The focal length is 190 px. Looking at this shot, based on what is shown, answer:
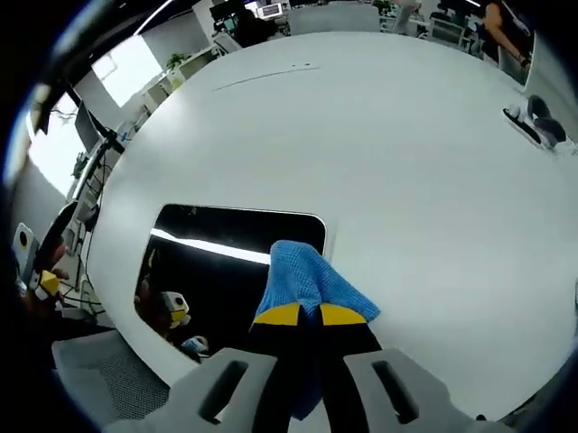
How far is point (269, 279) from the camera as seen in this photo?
13.7cm

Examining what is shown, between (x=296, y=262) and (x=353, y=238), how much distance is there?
0.175 ft

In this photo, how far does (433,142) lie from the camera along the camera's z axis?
0.566 feet

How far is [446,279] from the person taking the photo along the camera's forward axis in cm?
11.7

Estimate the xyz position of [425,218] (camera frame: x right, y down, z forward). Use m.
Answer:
(0.112, -0.001, 0.142)

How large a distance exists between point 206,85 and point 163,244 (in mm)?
520

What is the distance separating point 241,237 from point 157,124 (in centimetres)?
54.5

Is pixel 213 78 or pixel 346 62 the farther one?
pixel 213 78

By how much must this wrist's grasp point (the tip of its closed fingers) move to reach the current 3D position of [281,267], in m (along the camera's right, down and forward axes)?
(-0.024, -0.022, 0.005)

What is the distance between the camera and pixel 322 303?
0.105 m

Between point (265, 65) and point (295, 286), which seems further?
point (265, 65)

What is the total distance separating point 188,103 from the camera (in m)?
0.393

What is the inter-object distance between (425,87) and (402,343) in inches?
15.29

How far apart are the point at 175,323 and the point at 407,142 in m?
0.322

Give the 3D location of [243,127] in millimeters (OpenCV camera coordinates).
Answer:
(-83, -138, 252)

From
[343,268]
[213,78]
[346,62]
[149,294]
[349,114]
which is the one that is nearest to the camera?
[343,268]

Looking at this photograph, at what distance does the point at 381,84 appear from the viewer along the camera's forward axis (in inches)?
9.48

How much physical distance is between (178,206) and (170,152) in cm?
16.1

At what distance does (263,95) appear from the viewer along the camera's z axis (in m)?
0.288

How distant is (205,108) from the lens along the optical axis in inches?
13.01

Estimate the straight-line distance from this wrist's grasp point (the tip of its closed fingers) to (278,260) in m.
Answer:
0.038

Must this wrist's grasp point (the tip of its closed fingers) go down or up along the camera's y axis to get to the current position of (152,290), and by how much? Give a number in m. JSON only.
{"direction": "down", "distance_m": 0.031}

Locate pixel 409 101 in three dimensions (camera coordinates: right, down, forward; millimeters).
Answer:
(168, -180, 211)

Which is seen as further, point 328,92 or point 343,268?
point 328,92

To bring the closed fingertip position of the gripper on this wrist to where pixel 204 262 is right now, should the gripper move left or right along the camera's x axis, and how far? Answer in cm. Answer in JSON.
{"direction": "left", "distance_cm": 10.4}

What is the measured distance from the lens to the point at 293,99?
258 millimetres

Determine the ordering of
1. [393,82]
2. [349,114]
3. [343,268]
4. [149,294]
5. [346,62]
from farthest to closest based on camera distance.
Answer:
[346,62], [393,82], [349,114], [149,294], [343,268]
